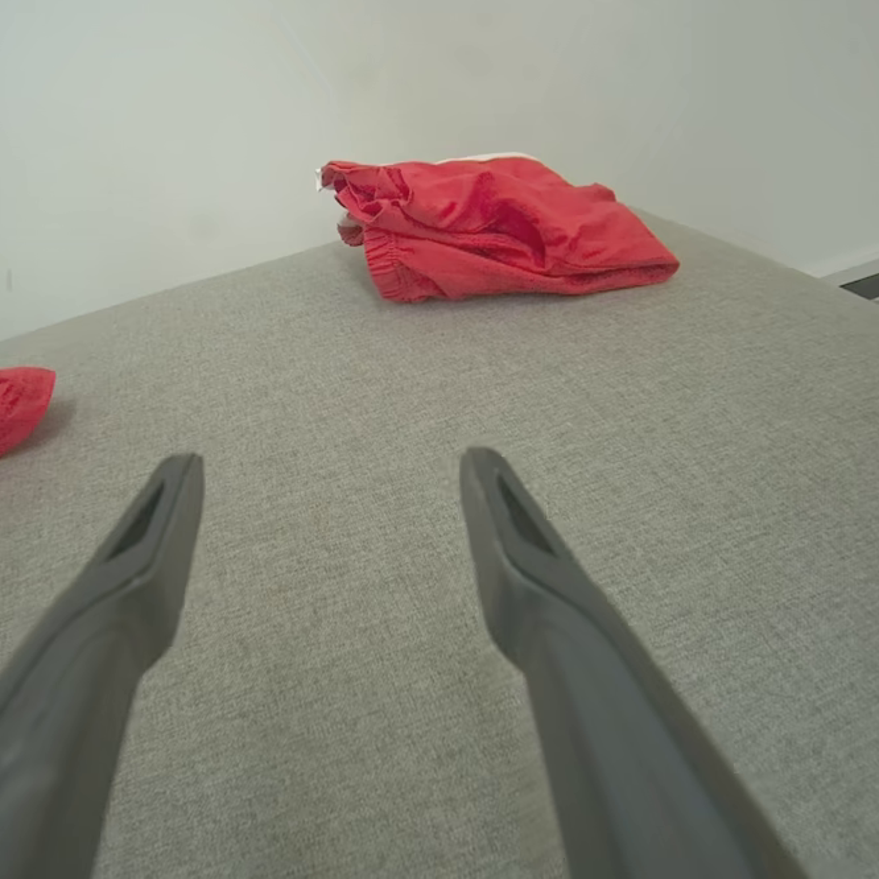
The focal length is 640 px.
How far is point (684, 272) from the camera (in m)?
0.339
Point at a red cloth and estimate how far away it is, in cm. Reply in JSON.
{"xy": [474, 227], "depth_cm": 32.1}
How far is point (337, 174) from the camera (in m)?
0.378
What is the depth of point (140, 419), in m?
0.301
